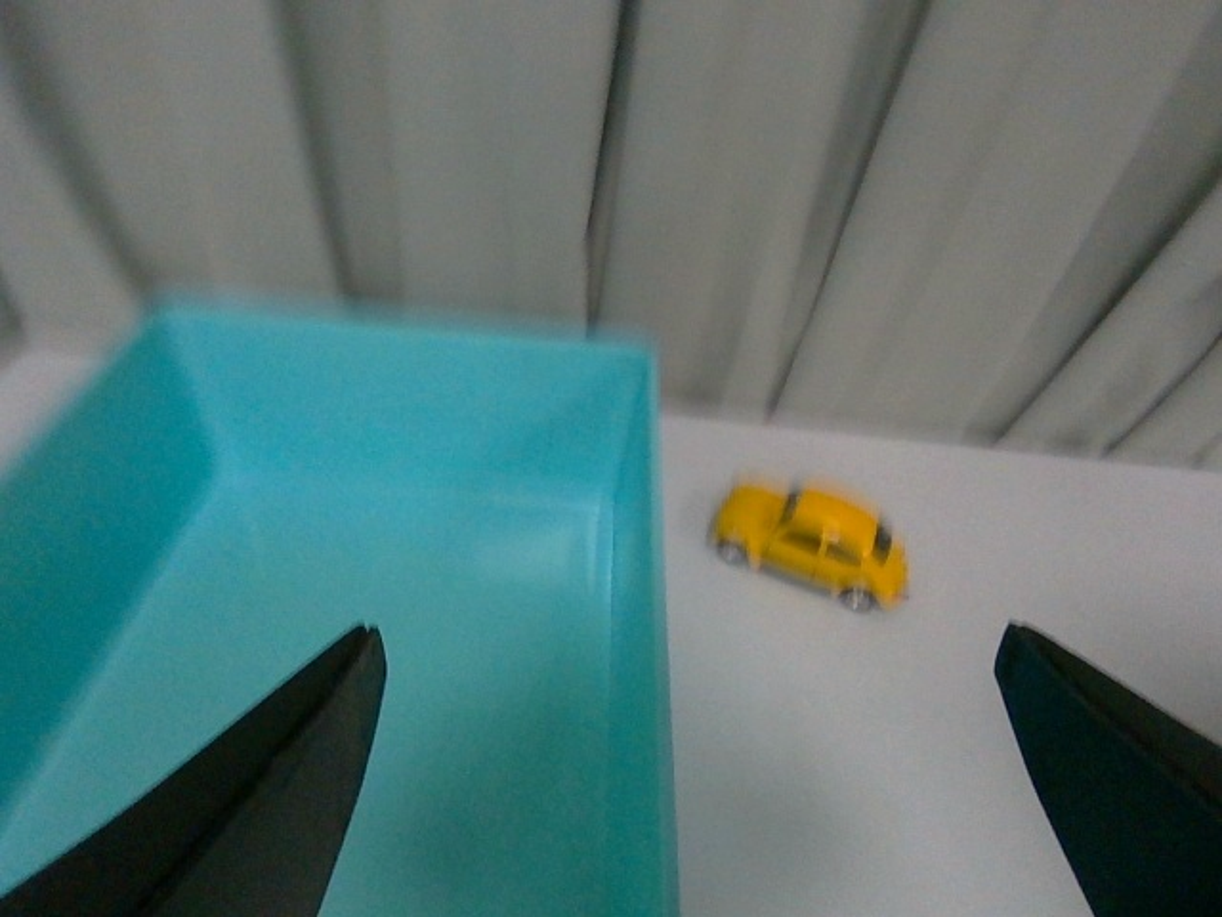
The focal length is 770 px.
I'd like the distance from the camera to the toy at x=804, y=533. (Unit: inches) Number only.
15.2
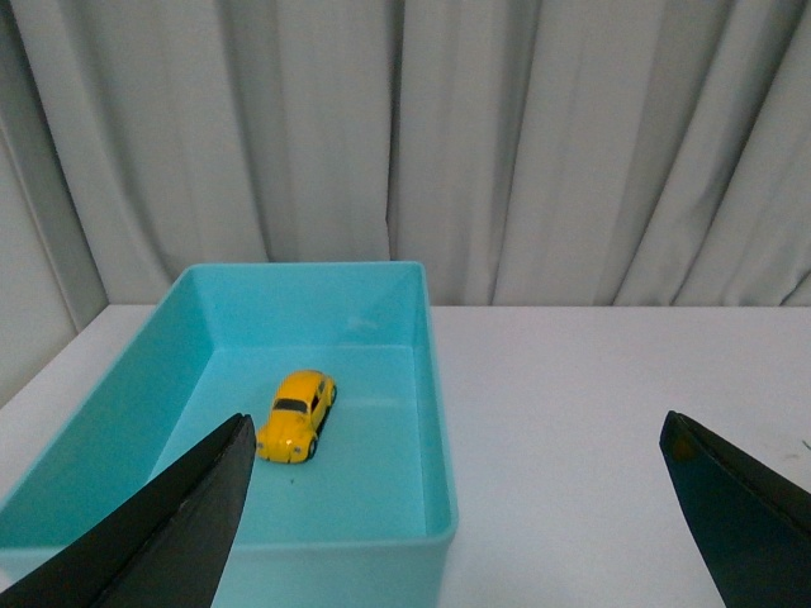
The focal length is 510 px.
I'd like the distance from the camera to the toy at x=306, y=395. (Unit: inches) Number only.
16.4
